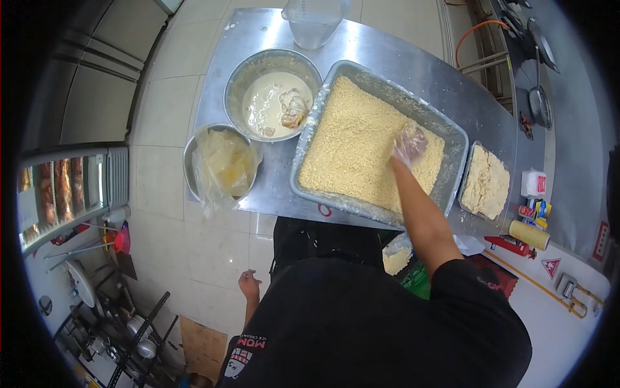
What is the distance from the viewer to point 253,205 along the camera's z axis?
0.558 m

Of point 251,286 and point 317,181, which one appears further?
point 251,286

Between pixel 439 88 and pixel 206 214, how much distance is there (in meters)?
0.870

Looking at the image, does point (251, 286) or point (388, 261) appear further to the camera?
point (388, 261)

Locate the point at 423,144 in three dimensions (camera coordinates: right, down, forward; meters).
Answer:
(0.292, -0.147, 0.506)

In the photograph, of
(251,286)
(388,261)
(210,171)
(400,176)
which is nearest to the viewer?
(210,171)

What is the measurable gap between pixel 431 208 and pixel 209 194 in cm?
49.2

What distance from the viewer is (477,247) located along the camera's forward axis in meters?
1.048

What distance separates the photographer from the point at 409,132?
0.509m

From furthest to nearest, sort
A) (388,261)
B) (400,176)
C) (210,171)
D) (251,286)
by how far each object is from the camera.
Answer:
(388,261) → (251,286) → (400,176) → (210,171)

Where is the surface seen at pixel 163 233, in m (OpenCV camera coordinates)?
(-1.503, 0.367, 1.398)

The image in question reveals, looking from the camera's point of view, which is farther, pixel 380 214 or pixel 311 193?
pixel 380 214

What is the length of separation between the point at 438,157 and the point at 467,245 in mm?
906

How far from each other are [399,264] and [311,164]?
1029mm

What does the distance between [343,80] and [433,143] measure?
351mm

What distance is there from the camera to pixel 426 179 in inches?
22.29

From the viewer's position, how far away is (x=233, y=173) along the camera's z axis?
0.474 m

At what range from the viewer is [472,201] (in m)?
0.623

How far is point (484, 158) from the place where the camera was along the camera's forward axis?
1.977 ft

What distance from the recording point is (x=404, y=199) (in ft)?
1.432

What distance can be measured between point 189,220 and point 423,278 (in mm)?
1715

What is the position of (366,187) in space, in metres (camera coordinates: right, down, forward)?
(0.129, -0.022, 0.567)

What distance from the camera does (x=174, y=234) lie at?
1408mm
